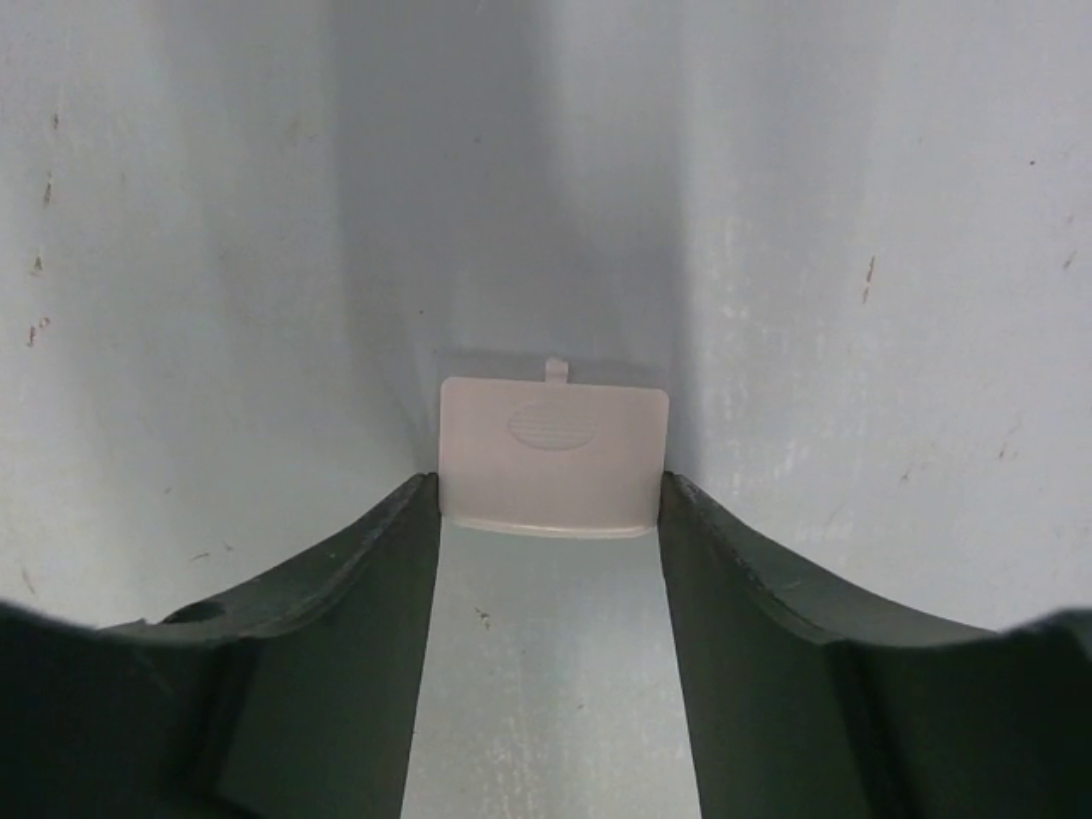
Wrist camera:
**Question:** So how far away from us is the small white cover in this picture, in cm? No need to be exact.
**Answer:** 15 cm.

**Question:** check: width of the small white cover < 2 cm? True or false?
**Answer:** False.

